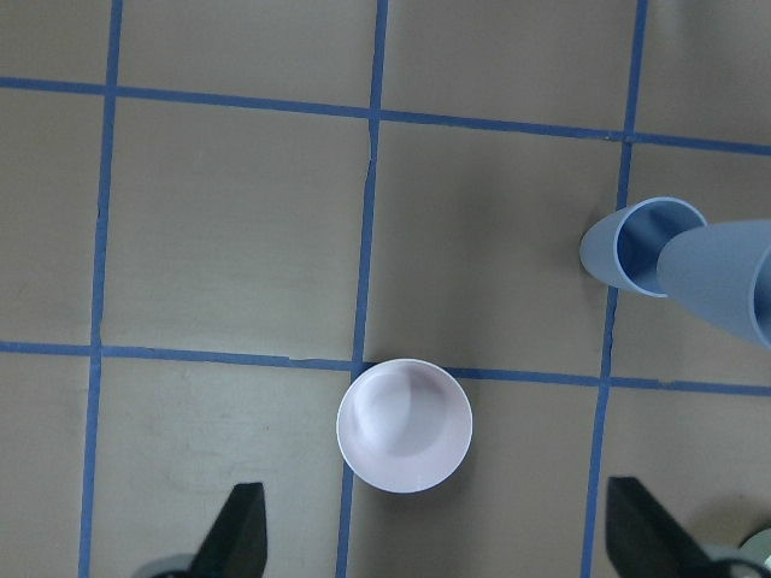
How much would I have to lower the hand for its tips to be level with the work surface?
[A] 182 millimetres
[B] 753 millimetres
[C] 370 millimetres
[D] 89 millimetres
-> [C] 370 millimetres
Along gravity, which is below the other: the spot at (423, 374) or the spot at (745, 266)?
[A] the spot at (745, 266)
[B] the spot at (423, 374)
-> [B] the spot at (423, 374)
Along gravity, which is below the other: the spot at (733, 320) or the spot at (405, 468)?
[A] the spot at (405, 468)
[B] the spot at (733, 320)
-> [A] the spot at (405, 468)
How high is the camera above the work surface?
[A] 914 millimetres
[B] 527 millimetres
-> [B] 527 millimetres
